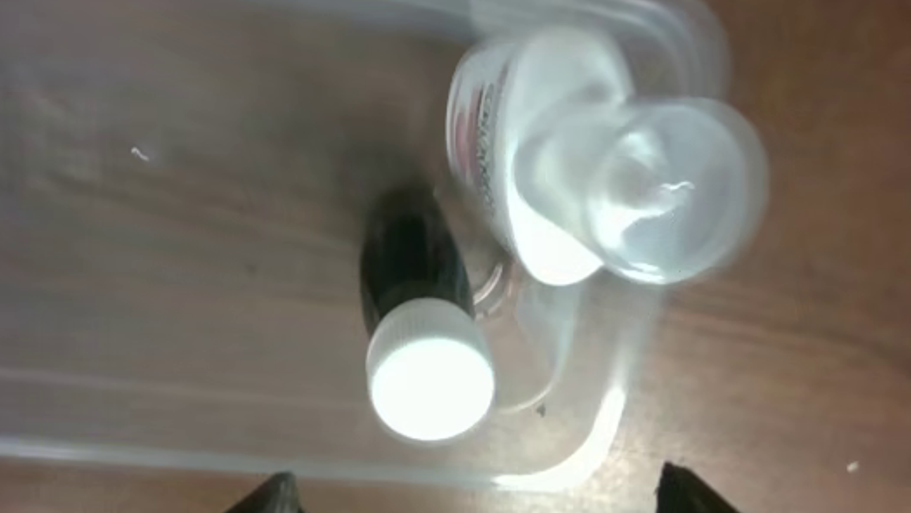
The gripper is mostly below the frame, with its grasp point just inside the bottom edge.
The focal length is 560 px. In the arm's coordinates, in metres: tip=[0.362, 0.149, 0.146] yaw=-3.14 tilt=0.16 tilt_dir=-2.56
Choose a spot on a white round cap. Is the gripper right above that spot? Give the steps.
White round cap: at (430, 366)
Spot straight below the gripper: (434, 383)
Gap right in the image ≈ -0.001 m
Gap up in the image ≈ 0.005 m
Image right, in the arm's axes = (cos(yaw), sin(yaw)) = (cos(-3.14), sin(-3.14)) = (-1.000, -0.002)
Image up, in the arm's axes = (-sin(yaw), cos(yaw)) = (0.002, -1.000)
Move = gap right × image right + gap up × image up = -0.001 × (-1.000, -0.002) + 0.005 × (0.002, -1.000) = (0.001, -0.005) m
Target = tip + move = (0.362, 0.149) + (0.001, -0.005) = (0.363, 0.144) m
Length of the move = √(0.001² + (-0.005)²) = 0.005 m
Lined up (within 0.02 m)? 0.005 < 0.02, so yes
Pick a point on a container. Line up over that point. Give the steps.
Container: at (163, 141)
Spot straight below the gripper: (434, 383)
Gap right in the image ≈ -0.094 m
Gap up in the image ≈ 0.048 m
Image right, in the arm's axes = (cos(yaw), sin(yaw)) = (cos(-3.14), sin(-3.14)) = (-1.000, -0.002)
Image up, in the arm's axes = (-sin(yaw), cos(yaw)) = (0.002, -1.000)
Move = gap right × image right + gap up × image up = -0.094 × (-1.000, -0.002) + 0.048 × (0.002, -1.000) = (0.094, -0.048) m
Target = tip + move = (0.362, 0.149) + (0.094, -0.048) = (0.456, 0.101) m
Length of the move = √(0.094² + (-0.048)²) = 0.106 m
Lined up to begin with (within 0.02 m)? 0.106 ≥ 0.02, so no
